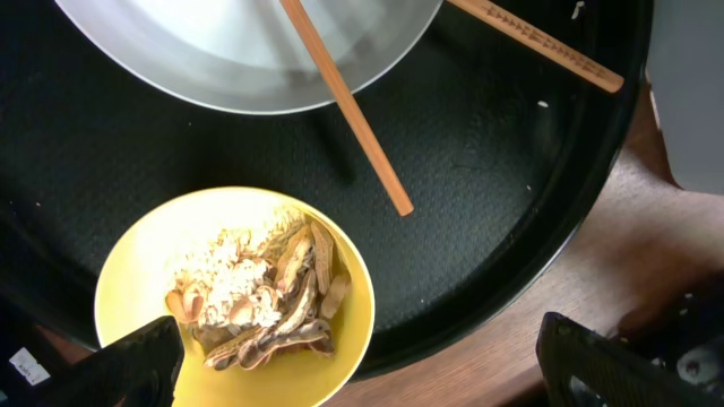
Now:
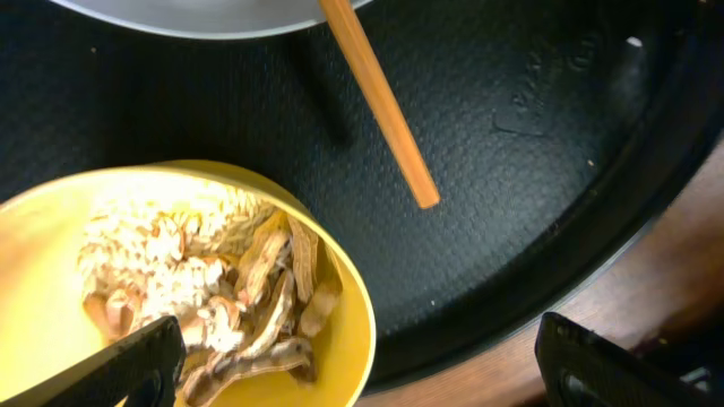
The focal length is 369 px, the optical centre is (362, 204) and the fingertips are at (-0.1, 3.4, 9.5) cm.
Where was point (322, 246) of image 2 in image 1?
[335, 248]
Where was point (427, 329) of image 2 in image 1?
[418, 323]
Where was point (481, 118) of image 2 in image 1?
[443, 158]
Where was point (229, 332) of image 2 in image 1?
[271, 312]
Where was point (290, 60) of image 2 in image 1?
[313, 128]
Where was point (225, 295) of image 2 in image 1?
[268, 285]
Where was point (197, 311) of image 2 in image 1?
[248, 297]
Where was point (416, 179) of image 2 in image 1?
[397, 195]
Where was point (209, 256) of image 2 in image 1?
[257, 258]
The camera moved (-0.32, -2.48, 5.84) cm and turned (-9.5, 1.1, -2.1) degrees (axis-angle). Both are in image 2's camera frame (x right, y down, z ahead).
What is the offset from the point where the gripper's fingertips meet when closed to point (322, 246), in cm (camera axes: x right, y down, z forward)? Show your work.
In image 1: (335, 248)
Lens distortion: small
Without the rotation = (335, 248) rotated by (9.5, -1.1, 2.1) degrees = (328, 185)
Shift in y = 185 − 246 = -61 px
Pixels from centre = 185 − 204 = -19 px
Depth = (focal length × move down − pixels from centre × move ahead) ÷ shift = (369 × (-2.48) − (-19) × 5.84) ÷ (-61) = (-915.12 − (-110.96)) ÷ (-61) = -804.16 ÷ (-61) = 13.2 cm
Right of the camera = (x − centre x) × depth ÷ focal length = (322 − 362) × 13.2 ÷ 369 = -1.4 cm
Down from the camera = (y − centre y) × depth ÷ focal length = (246 − 204) × 13.2 ÷ 369 = 1.5 cm
Offset = (right, down, depth) − fingertips = (-1.4, 1.5, 13.2) − (-0.1, 3.4, 9.5) = (-1.3, -1.9, 3.7) cm
Between the fingers? no
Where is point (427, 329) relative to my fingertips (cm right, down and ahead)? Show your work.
In image 1: (418, 323)
Lens distortion: small
Without the rotation = (418, 323) rotated by (9.5, -1.1, 2.1) degrees = (406, 260)
Shift in y = 260 − 329 = -69 px
Pixels from centre = 260 − 204 = 56 px
Depth = (focal length × move down − pixels from centre × move ahead) ÷ shift = (369 × (-2.48) − 56 × 5.84) ÷ (-69) = (-915.12 − 327.04) ÷ (-69) = -1242.16 ÷ (-69) = 18.0 cm
Right of the camera = (x − centre x) × depth ÷ focal length = (427 − 362) × 18.0 ÷ 369 = 3.2 cm
Down from the camera = (y − centre y) × depth ÷ focal length = (329 − 204) × 18.0 ÷ 369 = 6.1 cm
Offset = (right, down, depth) − fingertips = (3.2, 6.1, 18.0) − (-0.1, 3.4, 9.5) = (3.3, 2.7, 8.5) cm
Between the fingers? no
